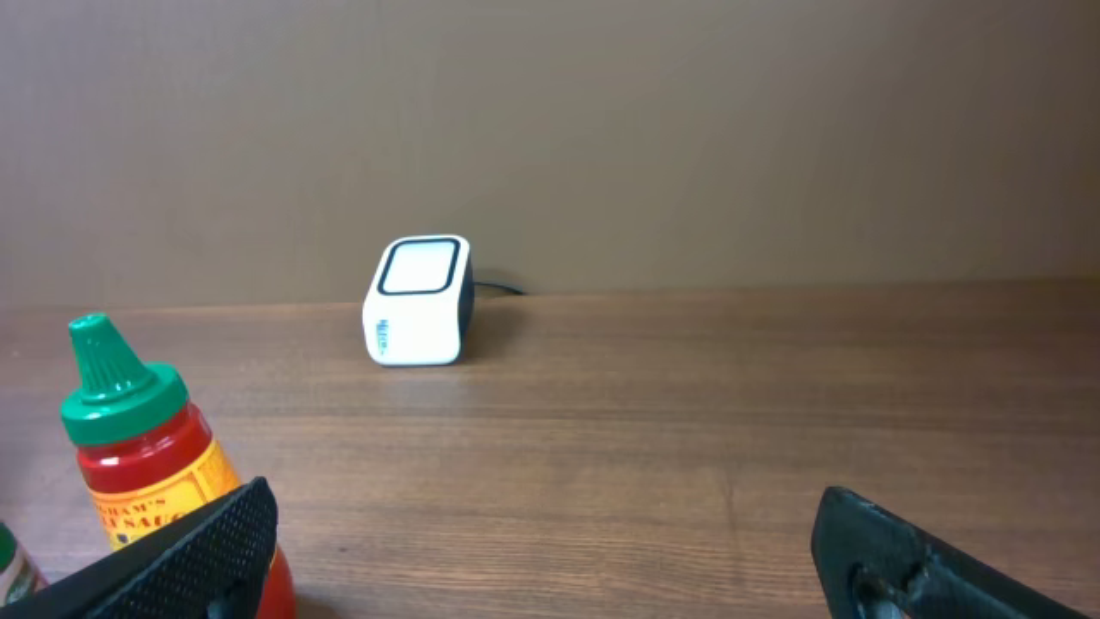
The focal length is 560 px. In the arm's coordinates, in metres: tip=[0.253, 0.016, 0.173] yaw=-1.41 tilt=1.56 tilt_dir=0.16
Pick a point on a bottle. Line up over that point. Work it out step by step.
Bottle: pixel (150, 458)
Where the gripper would land: below the picture
Offset right in the picture ≈ -0.154 m
Offset up in the picture ≈ 0.094 m
Picture right, in the arm's axes = (cos(yaw), sin(yaw)) = (cos(-1.41), sin(-1.41)) = (0.160, -0.987)
Picture up, in the arm's axes = (-sin(yaw), cos(yaw)) = (0.987, 0.160)
Move = offset right × picture right + offset up × picture up = -0.154 × (0.160, -0.987) + 0.094 × (0.987, 0.160) = (0.068, 0.167) m
Target = tip + move = (0.253, 0.016) + (0.068, 0.167) = (0.321, 0.183) m
Distance to move = √(0.068² + 0.167²) = 0.180 m
Lined up before the move (within 0.02 m)? 0.180 ≥ 0.02, so no
